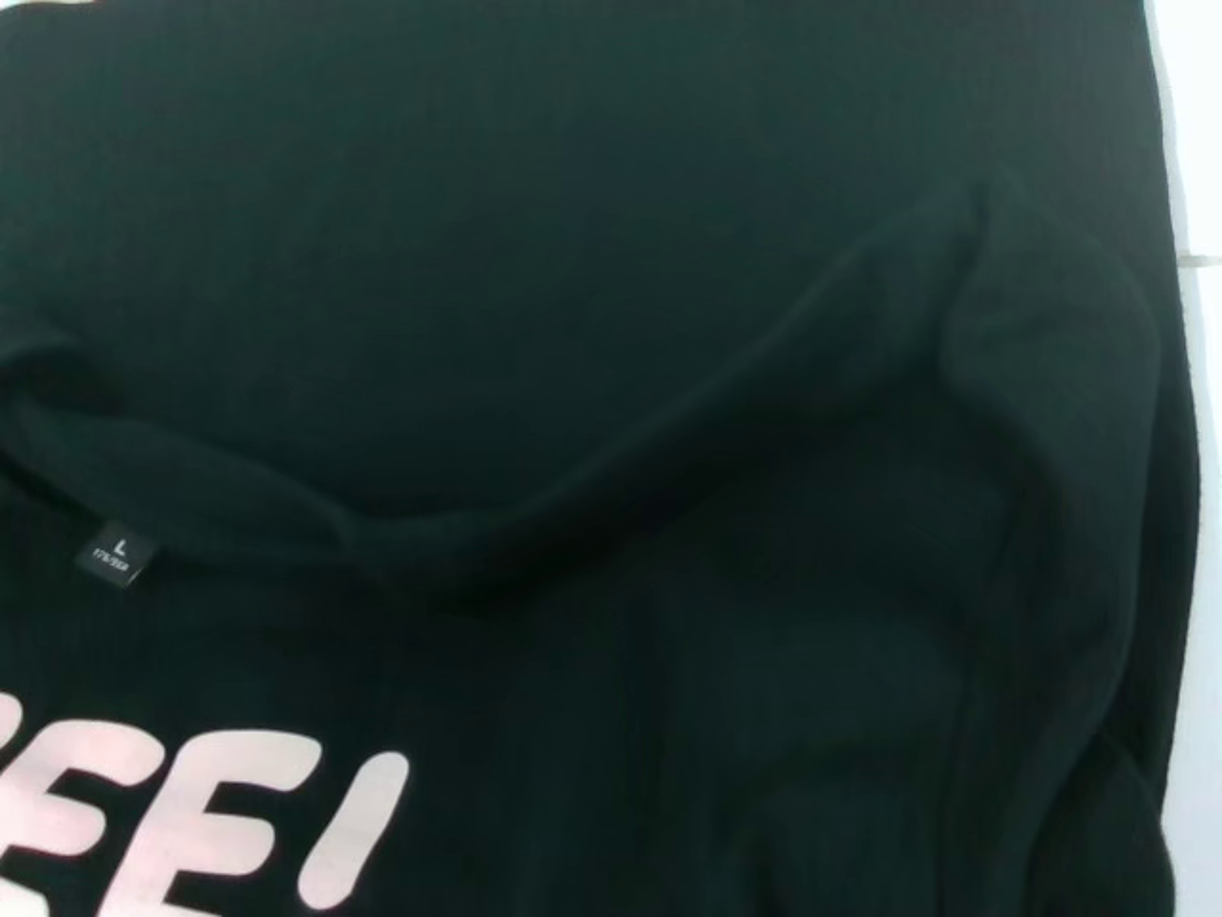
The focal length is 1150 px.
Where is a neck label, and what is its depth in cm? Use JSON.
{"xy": [115, 553], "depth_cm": 30.0}
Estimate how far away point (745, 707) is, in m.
0.231
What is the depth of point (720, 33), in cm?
37.2
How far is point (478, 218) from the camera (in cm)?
35.4
